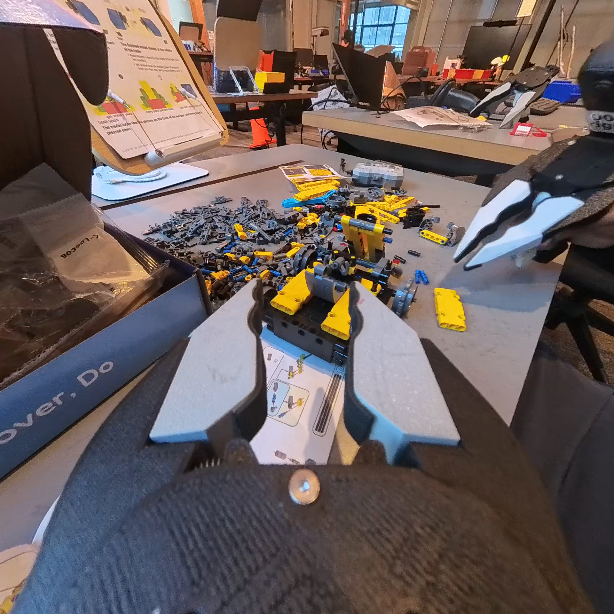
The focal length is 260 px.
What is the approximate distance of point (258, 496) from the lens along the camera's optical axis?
0.048 meters

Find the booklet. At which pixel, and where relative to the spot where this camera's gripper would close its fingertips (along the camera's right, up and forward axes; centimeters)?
(299,392), offset (-0.6, -7.9, 4.2)

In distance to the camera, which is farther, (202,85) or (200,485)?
(202,85)

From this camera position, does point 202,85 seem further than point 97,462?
Yes

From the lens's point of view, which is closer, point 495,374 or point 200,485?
point 200,485

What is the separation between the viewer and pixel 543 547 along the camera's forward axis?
0.045 meters

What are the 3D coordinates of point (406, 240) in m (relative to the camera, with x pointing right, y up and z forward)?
(0.147, 0.098, 0.380)

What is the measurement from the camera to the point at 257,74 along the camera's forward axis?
192.1cm

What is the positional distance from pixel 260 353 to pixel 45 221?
0.780ft

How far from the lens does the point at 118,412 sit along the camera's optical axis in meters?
0.067

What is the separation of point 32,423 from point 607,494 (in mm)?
428

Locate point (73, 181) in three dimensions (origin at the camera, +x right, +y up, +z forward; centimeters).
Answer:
(-19.8, 10.6, 21.9)

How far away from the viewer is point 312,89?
4.460m

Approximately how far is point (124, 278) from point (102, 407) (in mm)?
92

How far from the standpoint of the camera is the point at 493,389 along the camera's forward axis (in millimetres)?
203

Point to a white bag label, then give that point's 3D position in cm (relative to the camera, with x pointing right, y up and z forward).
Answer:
(76, 252), at (-16.5, 3.9, 18.5)

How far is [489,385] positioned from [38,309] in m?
0.319

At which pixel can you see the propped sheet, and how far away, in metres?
(149, 83), 0.430 metres

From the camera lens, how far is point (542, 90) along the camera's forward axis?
2.084ft

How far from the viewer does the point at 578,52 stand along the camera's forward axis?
4.102m
